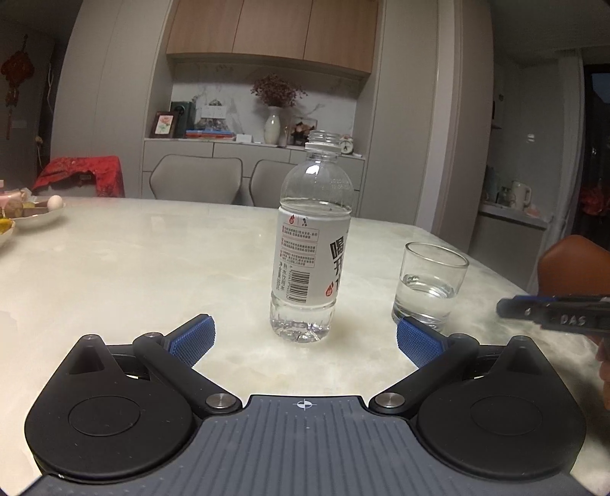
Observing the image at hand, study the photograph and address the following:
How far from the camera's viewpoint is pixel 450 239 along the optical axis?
4.756 feet

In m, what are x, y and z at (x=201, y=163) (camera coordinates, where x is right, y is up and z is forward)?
(-0.495, 0.417, 1.248)

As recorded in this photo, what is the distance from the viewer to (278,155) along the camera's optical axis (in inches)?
56.70

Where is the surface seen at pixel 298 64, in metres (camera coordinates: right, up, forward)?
(-0.044, 1.130, 1.468)

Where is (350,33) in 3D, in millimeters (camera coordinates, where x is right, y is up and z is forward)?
(267, 1296, 1323)

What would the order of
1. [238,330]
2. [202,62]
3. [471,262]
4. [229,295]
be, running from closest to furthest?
[238,330], [229,295], [471,262], [202,62]

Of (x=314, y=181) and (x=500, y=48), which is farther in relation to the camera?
(x=500, y=48)

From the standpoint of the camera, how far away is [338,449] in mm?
48

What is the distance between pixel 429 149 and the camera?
4.952ft

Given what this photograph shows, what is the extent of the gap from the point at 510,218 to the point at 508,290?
1580 mm

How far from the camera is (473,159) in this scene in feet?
4.313

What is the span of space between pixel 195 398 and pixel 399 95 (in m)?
1.725

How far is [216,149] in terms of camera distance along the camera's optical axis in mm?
1387

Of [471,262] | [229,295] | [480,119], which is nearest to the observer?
[229,295]

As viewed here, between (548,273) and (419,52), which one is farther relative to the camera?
(419,52)

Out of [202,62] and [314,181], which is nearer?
[314,181]

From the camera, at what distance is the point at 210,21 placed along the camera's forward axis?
1203 mm

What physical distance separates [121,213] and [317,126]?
1442 millimetres

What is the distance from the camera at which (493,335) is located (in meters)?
0.285

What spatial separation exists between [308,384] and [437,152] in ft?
5.182

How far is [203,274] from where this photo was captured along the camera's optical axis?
355mm

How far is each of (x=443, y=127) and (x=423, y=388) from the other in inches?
64.42

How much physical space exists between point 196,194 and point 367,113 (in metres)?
1.045
